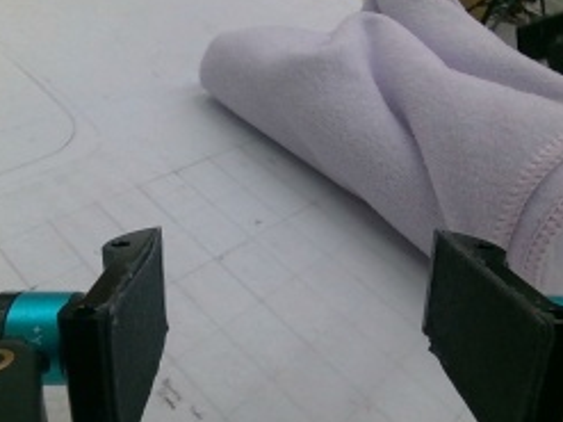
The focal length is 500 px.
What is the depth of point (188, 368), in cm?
15.0
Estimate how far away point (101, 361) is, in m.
0.067
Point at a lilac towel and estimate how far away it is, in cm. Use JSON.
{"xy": [445, 126], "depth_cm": 18.7}
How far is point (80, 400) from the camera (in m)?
0.068
